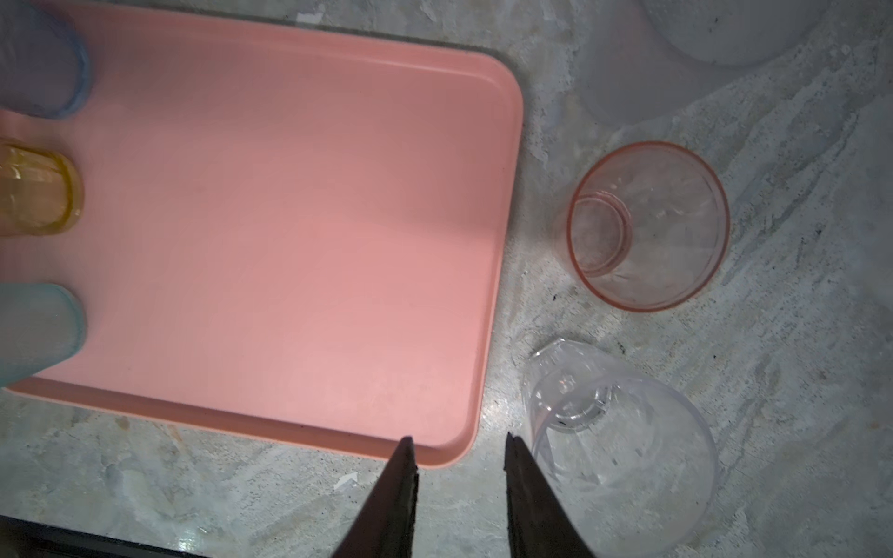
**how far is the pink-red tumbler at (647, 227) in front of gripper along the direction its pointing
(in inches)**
Roughly 6.0 in.

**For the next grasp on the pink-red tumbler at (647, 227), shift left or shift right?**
It's right for the pink-red tumbler at (647, 227).

